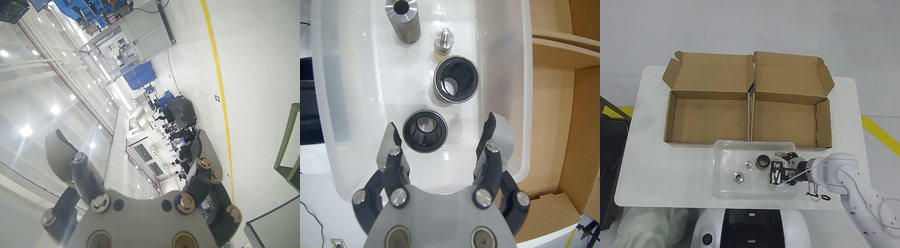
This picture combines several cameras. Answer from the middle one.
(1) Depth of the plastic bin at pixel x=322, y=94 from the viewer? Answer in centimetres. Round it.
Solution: about 8 centimetres
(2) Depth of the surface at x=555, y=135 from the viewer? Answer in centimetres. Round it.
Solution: about 24 centimetres
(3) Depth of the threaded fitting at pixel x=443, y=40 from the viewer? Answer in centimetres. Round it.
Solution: about 13 centimetres
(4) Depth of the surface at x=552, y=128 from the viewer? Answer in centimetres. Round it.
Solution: about 24 centimetres
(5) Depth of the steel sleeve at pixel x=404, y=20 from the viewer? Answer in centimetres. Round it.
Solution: about 12 centimetres
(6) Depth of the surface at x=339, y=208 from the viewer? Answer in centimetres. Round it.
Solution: about 32 centimetres
